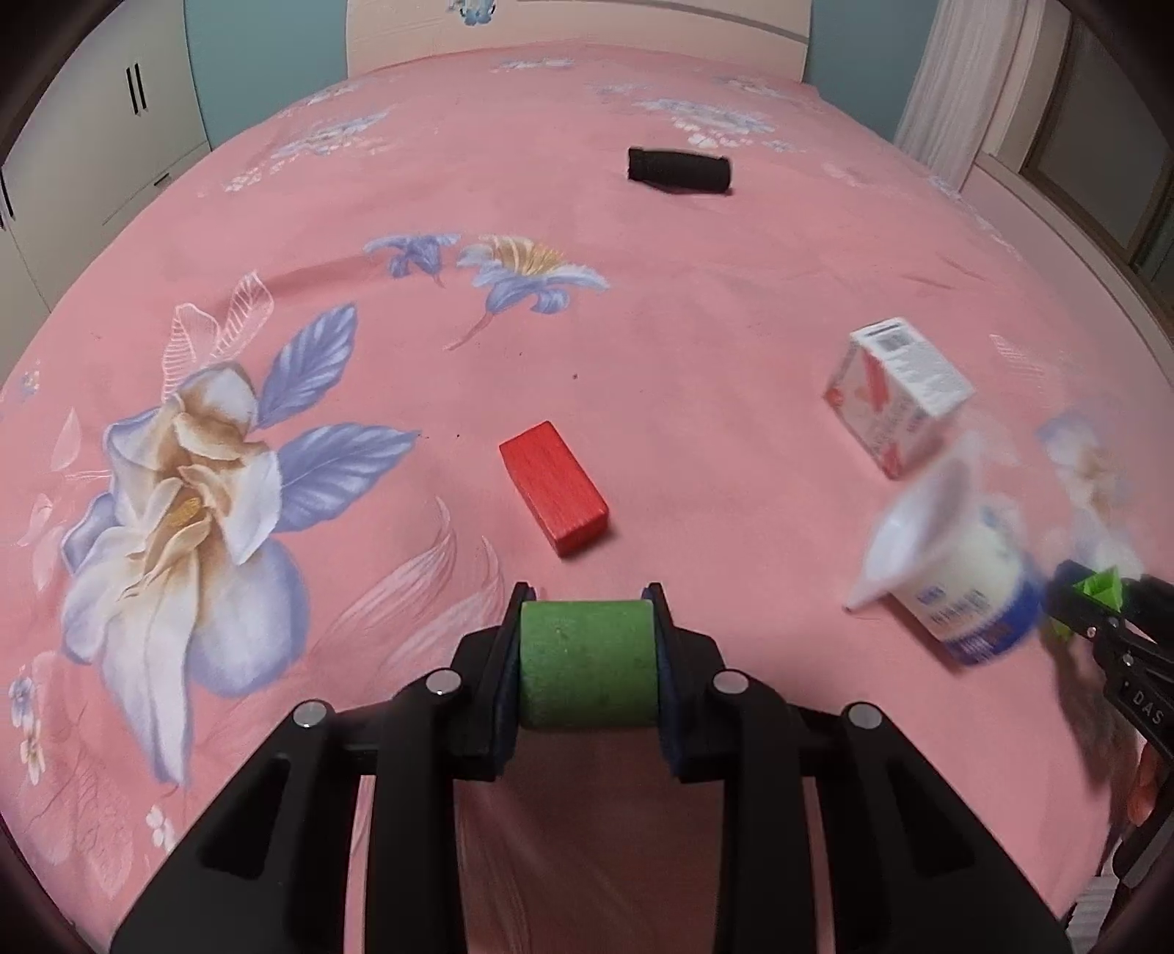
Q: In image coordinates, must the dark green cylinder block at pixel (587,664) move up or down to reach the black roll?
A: up
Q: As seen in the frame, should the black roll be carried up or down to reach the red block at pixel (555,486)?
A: down
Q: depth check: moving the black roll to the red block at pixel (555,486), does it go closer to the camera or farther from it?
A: closer
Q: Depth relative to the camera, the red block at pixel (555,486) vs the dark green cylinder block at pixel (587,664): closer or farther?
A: farther
